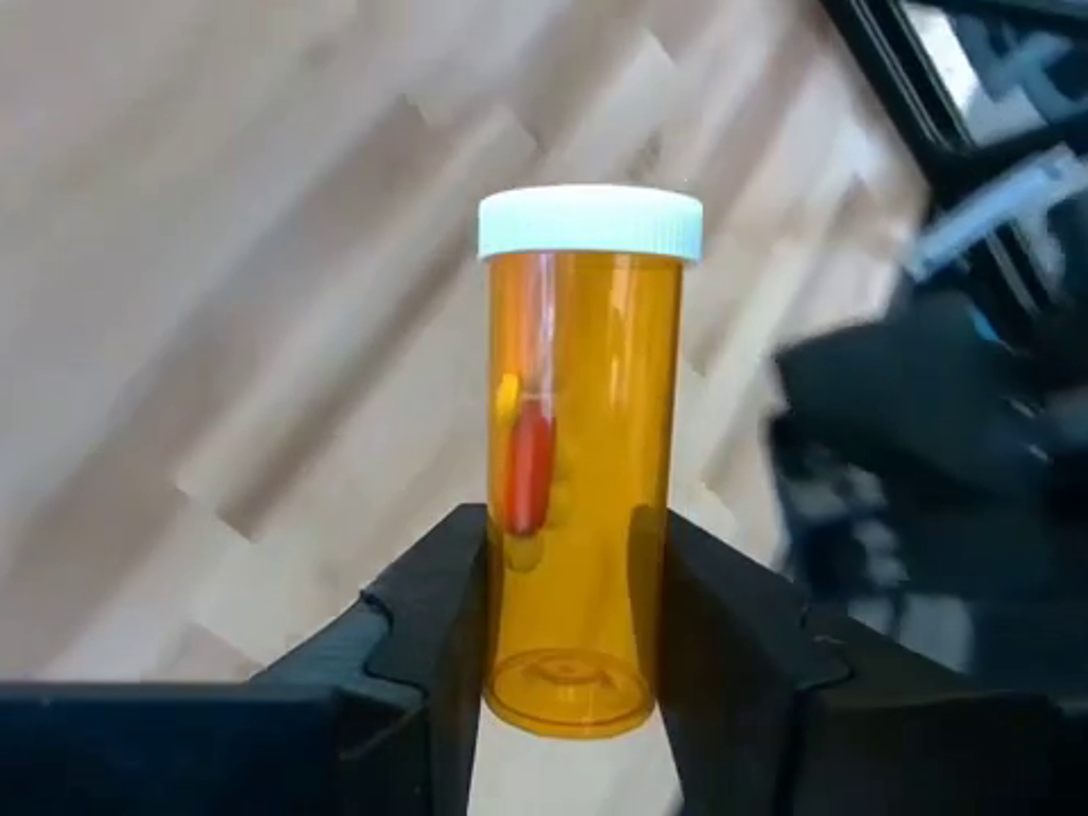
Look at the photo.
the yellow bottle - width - 0.021 meters.
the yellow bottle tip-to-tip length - 0.064 meters.
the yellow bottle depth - 0.083 meters.
